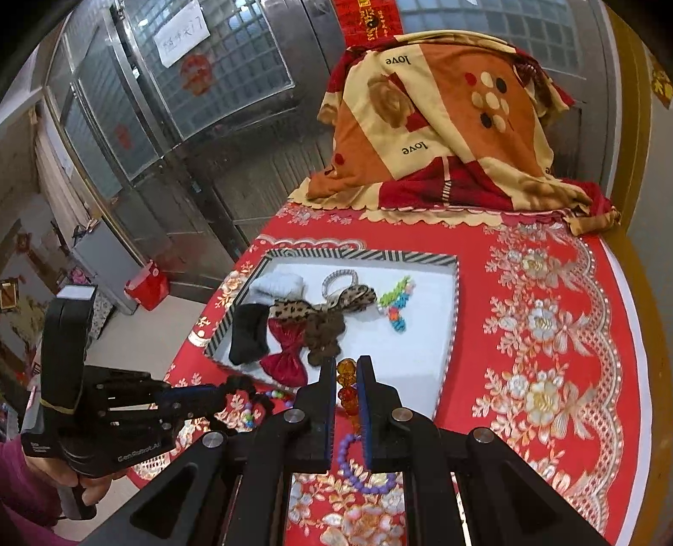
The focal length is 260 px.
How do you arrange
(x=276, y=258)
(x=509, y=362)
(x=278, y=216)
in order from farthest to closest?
(x=278, y=216) > (x=276, y=258) > (x=509, y=362)

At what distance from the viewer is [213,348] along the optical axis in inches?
14.22

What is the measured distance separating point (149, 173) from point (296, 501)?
1.595m

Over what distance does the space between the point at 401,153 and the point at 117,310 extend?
3436 mm

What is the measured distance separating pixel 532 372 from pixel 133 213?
93.08 inches

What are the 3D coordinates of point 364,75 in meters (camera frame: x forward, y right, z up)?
(0.477, 0.061, 0.460)

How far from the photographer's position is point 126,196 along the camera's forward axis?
1.437m

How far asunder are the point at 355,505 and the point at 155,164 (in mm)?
1410

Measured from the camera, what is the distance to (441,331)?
11.83 inches

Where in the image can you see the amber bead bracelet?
(347, 385)

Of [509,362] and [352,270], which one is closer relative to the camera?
[509,362]

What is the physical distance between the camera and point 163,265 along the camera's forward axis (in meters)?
2.065

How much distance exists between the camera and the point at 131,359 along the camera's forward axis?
5.515ft

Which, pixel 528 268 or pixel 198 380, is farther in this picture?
pixel 198 380

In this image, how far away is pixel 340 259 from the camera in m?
0.426

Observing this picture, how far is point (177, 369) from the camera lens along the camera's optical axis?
14.73 inches

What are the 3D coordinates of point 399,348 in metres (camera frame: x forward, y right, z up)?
(0.303, 0.076, -0.091)

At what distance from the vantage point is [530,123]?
39.7 centimetres
